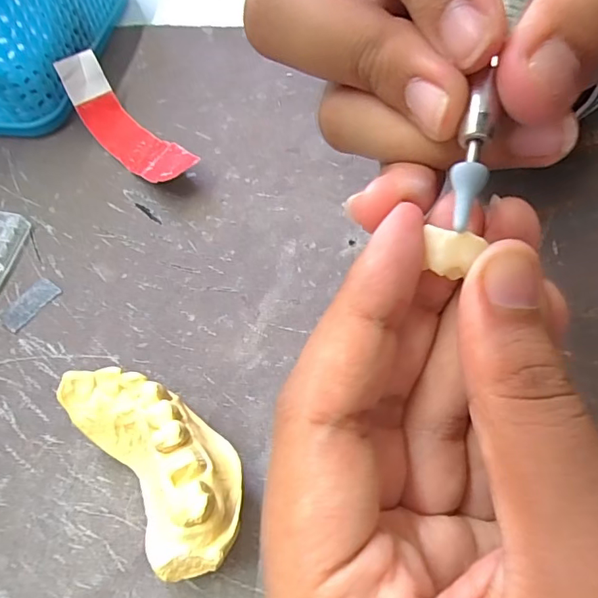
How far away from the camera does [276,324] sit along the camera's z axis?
18.6 cm

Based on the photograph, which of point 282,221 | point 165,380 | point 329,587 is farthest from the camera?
point 282,221

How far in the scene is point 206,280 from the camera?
196mm

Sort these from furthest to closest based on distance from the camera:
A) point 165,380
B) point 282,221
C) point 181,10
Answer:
1. point 181,10
2. point 282,221
3. point 165,380

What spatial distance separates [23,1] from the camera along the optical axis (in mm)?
204

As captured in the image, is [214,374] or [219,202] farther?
[219,202]

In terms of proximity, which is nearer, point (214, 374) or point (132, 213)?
point (214, 374)

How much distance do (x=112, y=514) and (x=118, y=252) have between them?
0.329 feet

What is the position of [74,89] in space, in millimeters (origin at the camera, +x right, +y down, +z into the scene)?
(-101, -94, 225)

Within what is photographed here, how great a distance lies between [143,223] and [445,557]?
0.170 metres

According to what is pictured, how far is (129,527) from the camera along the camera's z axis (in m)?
0.155

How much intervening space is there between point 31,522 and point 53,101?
18.0 centimetres

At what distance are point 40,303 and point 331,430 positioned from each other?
15.6cm

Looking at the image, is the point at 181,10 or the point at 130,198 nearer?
the point at 130,198

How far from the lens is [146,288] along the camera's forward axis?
19.6 centimetres

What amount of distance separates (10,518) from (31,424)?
30 mm

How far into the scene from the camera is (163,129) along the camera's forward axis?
0.236m

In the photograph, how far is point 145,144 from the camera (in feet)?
0.756

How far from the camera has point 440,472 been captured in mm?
99

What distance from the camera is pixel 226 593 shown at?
146 mm

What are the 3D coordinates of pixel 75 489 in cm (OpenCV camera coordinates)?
(-7.2, 6.2, 16.1)

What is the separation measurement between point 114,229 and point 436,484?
16.7cm

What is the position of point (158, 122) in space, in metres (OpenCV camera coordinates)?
(-0.067, -0.084, 0.238)
